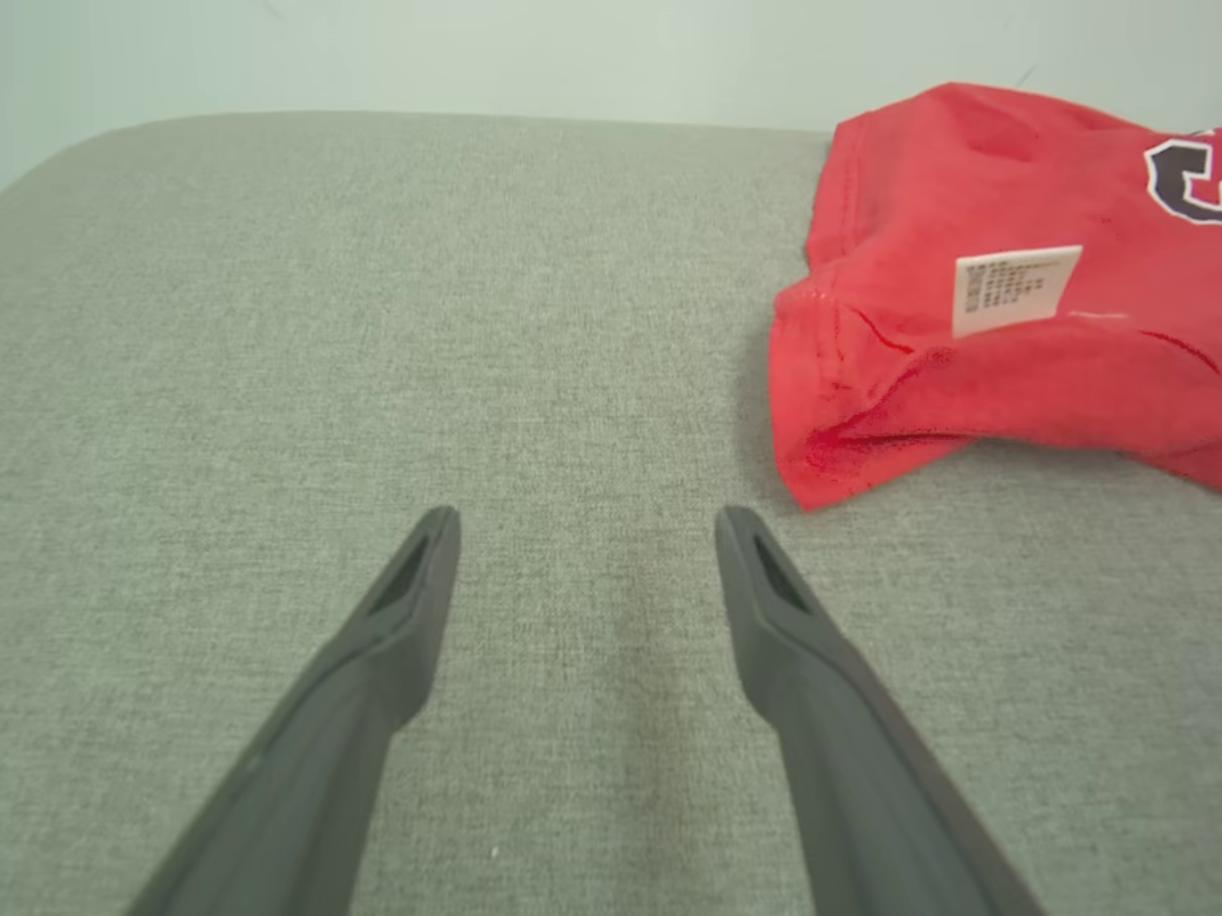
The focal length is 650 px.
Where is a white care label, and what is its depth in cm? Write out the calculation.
Pixel: (1011, 283)
Edge pixels: (954, 297), (1066, 283)
Apparent size = sqrt((1066 - 954)^2 + (297 - 283)^2) = 113 px
Physical size ≈ 2.7 cm
Distance = focal length * physical size / apparent size = 650 * 2.7 / 113 = 15.5 cm
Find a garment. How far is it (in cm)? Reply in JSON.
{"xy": [1176, 317], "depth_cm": 16.4}
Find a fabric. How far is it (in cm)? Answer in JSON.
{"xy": [283, 327], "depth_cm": 20.0}
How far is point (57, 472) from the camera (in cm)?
16.7
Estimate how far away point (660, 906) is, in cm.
11.3
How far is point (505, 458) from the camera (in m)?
0.167
